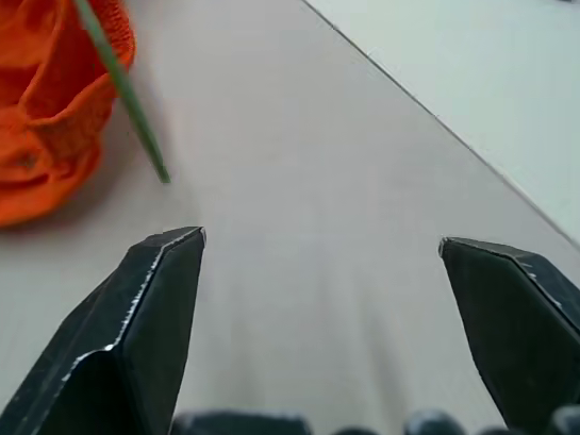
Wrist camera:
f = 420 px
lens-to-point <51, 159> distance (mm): 208
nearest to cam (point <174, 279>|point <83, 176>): point <174, 279>
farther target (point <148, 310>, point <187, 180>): point <187, 180>
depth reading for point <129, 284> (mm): 66
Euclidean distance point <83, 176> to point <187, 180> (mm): 55
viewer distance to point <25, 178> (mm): 212
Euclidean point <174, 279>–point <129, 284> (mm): 11
